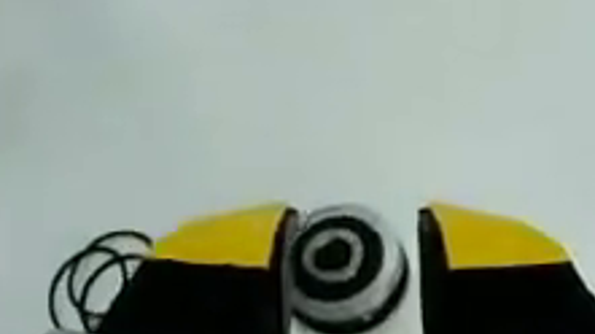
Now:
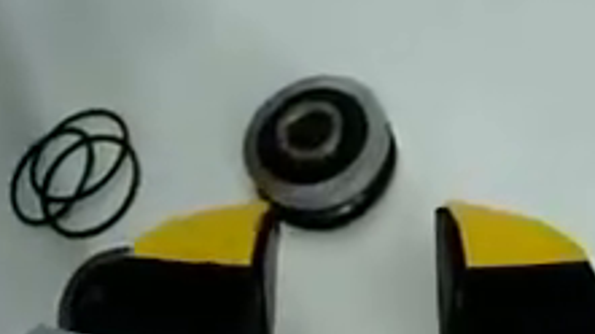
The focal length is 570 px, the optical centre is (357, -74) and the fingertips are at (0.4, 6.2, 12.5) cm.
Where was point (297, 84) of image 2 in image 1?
[319, 212]
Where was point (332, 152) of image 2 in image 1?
[353, 275]
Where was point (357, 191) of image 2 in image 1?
[375, 304]
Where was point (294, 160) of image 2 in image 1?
[321, 281]
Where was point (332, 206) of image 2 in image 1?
[353, 316]
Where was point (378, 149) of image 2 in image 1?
[393, 267]
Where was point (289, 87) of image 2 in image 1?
[312, 215]
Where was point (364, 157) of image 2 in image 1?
[381, 277]
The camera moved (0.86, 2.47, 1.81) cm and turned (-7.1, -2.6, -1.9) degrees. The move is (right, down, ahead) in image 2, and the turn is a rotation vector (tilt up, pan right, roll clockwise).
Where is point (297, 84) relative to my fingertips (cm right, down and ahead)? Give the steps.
In image 1: (319, 212)
Lens distortion: too large to triangulate
Estimated depth ~ 16.2 cm
Right of the camera = (x - centre x) * depth / focal length = (297 - 357) * 16.2 / 570 = -1.7 cm
Down from the camera = (y - centre y) * depth / focal length = (84 - (-74)) * 16.2 / 570 = 4.5 cm
Offset = (right, down, depth) - fingertips = (-1.7, 4.5, 16.2) - (0.4, 6.2, 12.5) = (-2.1, -1.7, 3.7) cm
If I closed now, would that point be between the fingertips? no
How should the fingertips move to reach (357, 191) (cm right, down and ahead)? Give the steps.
In image 1: (375, 304)
Lens distortion: large, but it mostly cancels out here
With the camera's turn undone = (375, 304) rotated by (7.1, 2.6, 1.9) degrees = (388, 211)
Shift in x = 388 - 357 = 31 px
Pixels from centre = 388 - 357 = 31 px
Depth = (focal length * move right - pixels from centre * move ahead) / shift = (570 * 0.86 - 31 * 1.81) / 31 = (490.2 - 56.11) / 31 = 434.09 / 31 = 14.0 cm
Right of the camera ~ 0.0 cm
Down from the camera ~ 7.0 cm
Offset = (right, down, depth) - fingertips = (0.0, 7.0, 14.0) - (0.4, 6.2, 12.5) = (-0.4, 0.8, 1.5) cm
If I closed now, would that point be between the fingertips? maybe
